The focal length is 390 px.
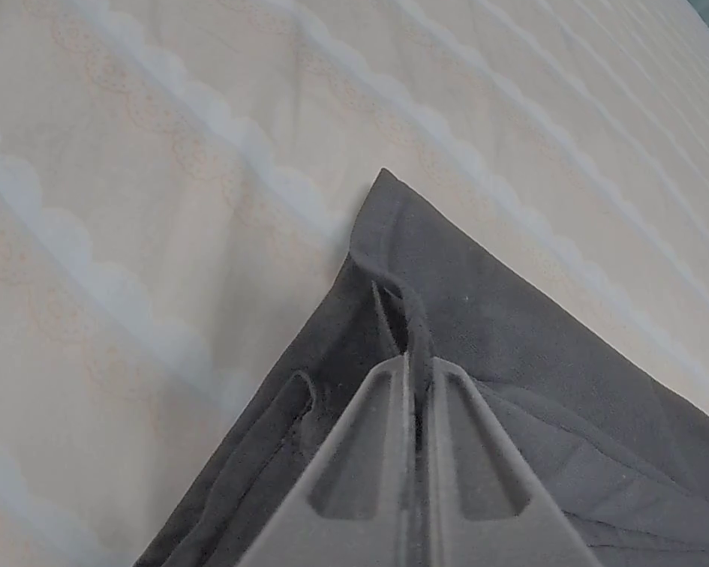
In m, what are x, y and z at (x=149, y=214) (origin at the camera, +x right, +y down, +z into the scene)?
(-0.077, -0.022, 0.139)

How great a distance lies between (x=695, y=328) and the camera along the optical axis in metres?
0.255

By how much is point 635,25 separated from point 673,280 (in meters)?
0.380

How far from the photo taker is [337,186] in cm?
16.9

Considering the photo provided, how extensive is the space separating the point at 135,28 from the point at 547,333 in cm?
24.7

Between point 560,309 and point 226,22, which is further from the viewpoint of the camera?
point 560,309

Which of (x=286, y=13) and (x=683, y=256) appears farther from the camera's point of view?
(x=683, y=256)

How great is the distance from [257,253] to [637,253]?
10.11 inches

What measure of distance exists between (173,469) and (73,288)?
0.068 metres

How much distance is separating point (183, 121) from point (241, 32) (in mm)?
58

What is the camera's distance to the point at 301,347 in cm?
15.2

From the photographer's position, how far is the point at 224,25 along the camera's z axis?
160mm

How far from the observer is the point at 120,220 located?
0.441 feet

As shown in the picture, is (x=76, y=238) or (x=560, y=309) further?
(x=560, y=309)

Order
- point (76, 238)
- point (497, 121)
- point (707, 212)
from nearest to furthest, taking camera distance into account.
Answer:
point (76, 238) → point (497, 121) → point (707, 212)

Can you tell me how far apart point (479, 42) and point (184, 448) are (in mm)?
276

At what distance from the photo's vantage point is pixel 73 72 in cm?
13.1

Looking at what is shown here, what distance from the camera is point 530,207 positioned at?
8.21 inches

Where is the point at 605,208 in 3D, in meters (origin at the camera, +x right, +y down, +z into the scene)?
(0.175, -0.045, 0.236)

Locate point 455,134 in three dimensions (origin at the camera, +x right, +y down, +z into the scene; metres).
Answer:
(0.054, -0.080, 0.196)

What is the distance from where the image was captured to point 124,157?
137 millimetres

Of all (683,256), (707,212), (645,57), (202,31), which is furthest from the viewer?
(645,57)

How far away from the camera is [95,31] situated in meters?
0.135
